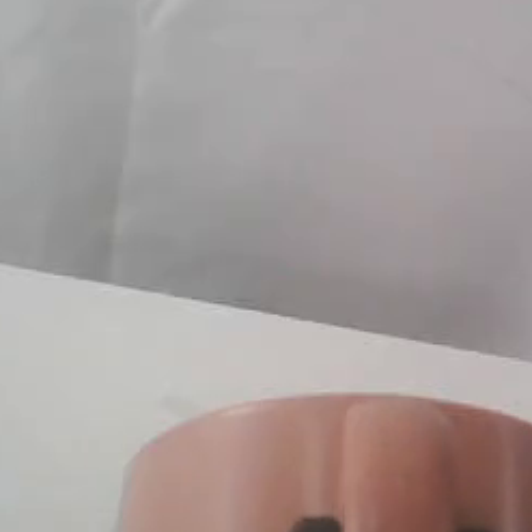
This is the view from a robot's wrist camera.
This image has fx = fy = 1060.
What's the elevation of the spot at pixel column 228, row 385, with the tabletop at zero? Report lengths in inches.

0.0 inches

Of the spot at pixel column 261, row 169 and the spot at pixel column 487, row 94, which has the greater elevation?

the spot at pixel column 487, row 94

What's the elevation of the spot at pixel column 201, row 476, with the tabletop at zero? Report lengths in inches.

4.9 inches

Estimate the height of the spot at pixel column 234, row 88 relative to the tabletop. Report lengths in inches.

2.8 inches

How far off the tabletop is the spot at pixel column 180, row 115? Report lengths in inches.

2.1 inches

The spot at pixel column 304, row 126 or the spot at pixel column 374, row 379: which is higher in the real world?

the spot at pixel column 304, row 126

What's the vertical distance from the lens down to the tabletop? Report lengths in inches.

7.8 inches

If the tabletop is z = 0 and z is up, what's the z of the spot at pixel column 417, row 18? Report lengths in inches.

4.9 inches

